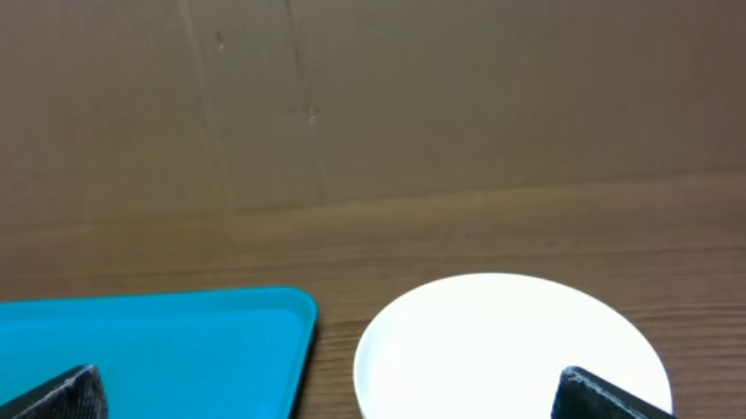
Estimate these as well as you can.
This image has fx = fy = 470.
Q: Forward gap along the gripper's axis between gripper tips and the light blue plate located at column 197, row 353 (cm)?
A: 24.9 cm.
Q: how much left or right till im lined up with the white plate located at column 467, row 348
Give it in cm.
A: 10.3 cm to the right.
Q: Is the light blue plate located at column 197, row 353 to the gripper's left or to its right?
A: Left.
